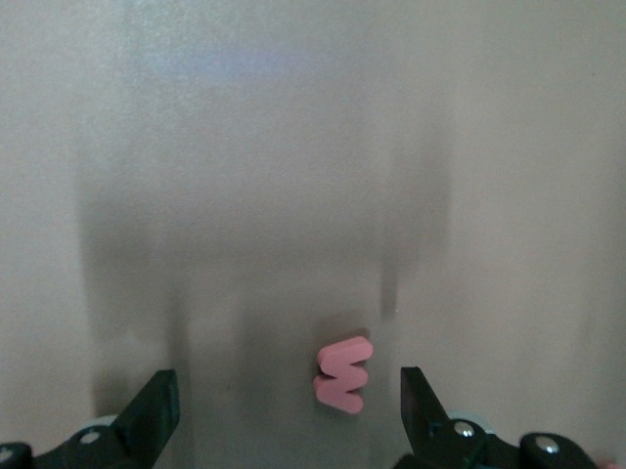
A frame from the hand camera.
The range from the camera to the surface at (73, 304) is 14.7 centimetres.
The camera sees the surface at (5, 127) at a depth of 13.1 centimetres.
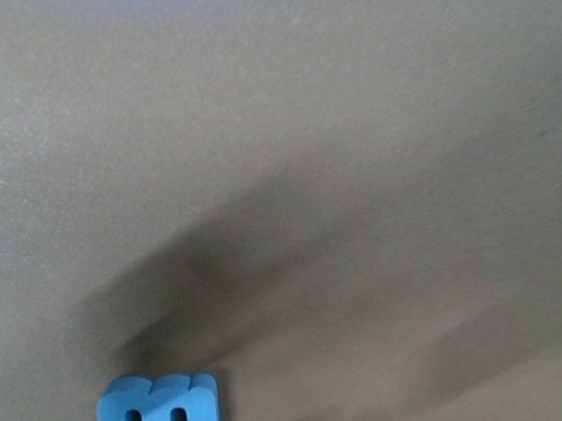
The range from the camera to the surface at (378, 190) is 15.7 centimetres.
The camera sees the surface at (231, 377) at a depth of 17.1 centimetres.
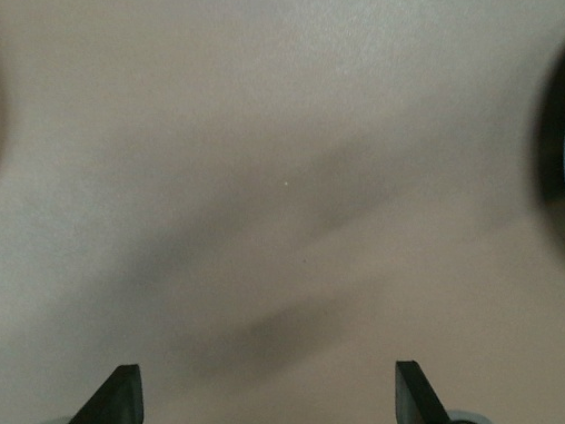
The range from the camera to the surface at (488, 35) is 21.4 centimetres.
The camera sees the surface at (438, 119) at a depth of 22.6 centimetres.
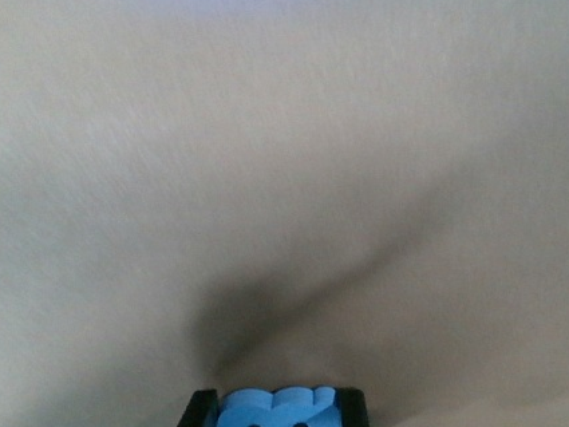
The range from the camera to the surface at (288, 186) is 14.0 centimetres.
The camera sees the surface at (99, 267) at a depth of 15.2 centimetres.
